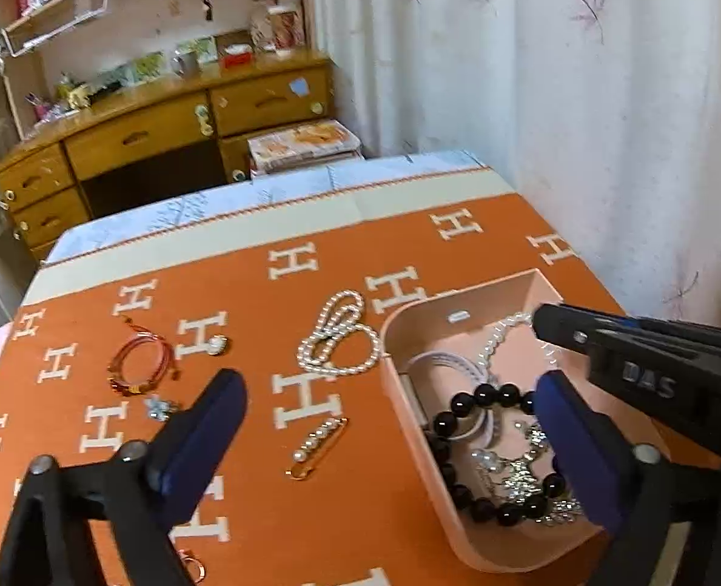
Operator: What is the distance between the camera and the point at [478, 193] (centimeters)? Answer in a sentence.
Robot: The depth of the point at [478, 193] is 42.3 cm.
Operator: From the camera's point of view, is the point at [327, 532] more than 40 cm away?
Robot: No.
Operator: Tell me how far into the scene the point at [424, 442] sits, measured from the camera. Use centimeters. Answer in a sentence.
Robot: The distance from the camera to the point at [424, 442] is 17.4 cm.
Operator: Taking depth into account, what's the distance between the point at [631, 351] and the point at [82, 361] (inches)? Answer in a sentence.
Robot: The segment joining the point at [631, 351] and the point at [82, 361] has a length of 15.6 in.
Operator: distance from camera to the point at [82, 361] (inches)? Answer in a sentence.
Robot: The depth of the point at [82, 361] is 11.0 in.
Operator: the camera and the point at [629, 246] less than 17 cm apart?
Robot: No.
